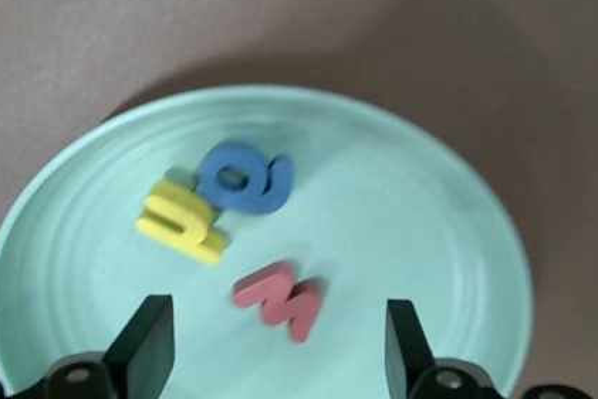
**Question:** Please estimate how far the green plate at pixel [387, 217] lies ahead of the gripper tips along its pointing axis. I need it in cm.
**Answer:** 4.7

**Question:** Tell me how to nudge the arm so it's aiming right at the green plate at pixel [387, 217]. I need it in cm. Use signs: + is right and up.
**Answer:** +3.8, +2.6

